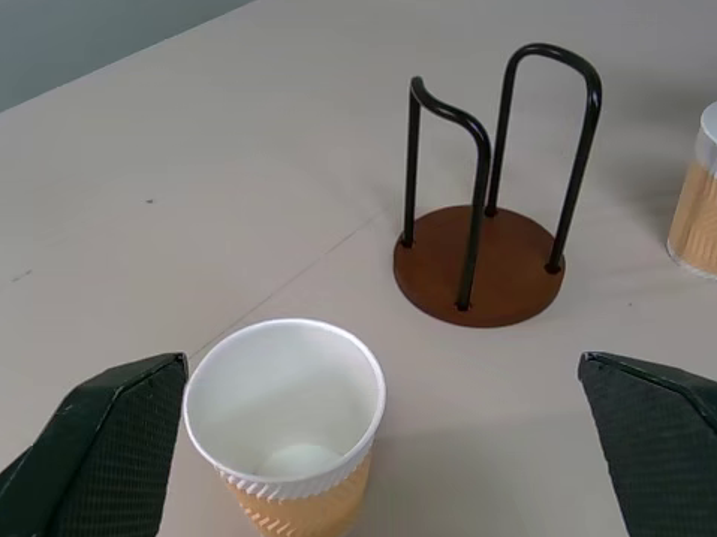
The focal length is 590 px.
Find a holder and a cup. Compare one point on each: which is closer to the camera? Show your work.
Holder: pixel (508, 265), depth ≈ 36.5 cm
Cup: pixel (285, 400), depth ≈ 26.5 cm
Compare the depths: 26.5 < 36.5
Closer: cup
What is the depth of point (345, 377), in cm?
24.6
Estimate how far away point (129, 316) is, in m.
0.372
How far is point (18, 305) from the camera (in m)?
0.387
